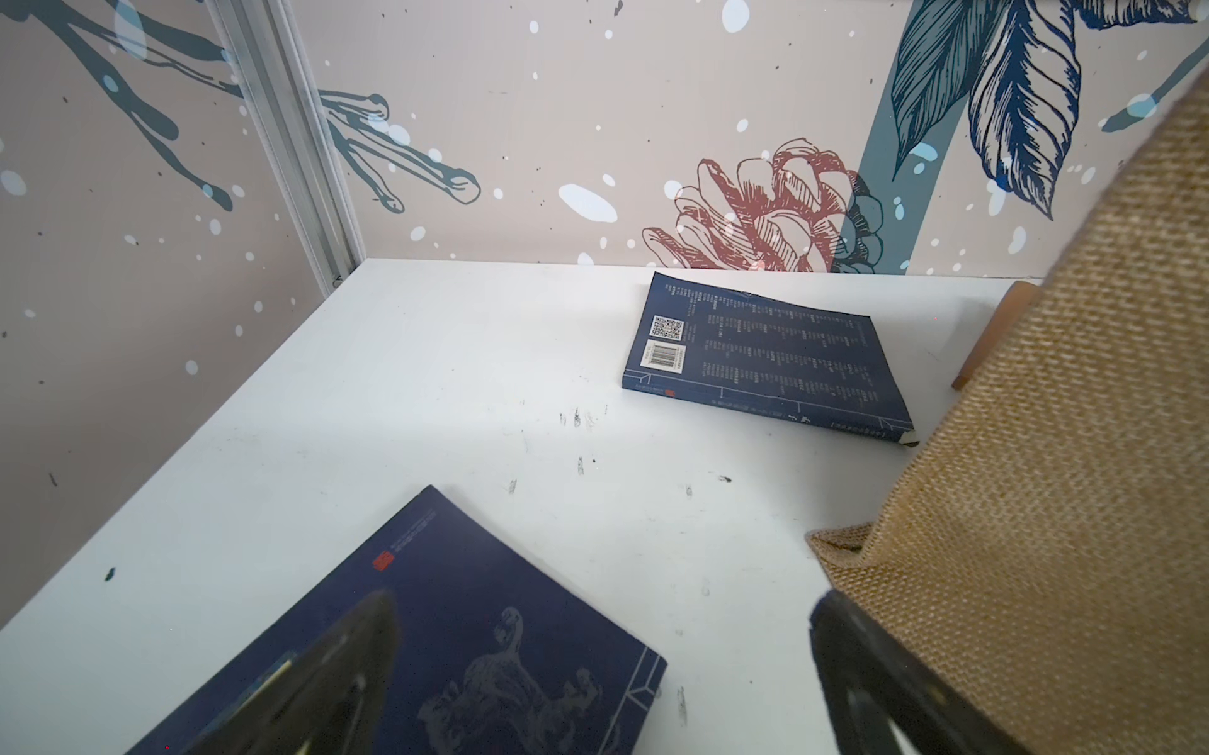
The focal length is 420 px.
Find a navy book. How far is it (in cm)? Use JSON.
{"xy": [732, 350], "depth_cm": 32.4}
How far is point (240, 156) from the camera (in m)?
0.358
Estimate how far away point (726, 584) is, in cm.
20.0
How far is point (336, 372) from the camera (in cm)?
30.9
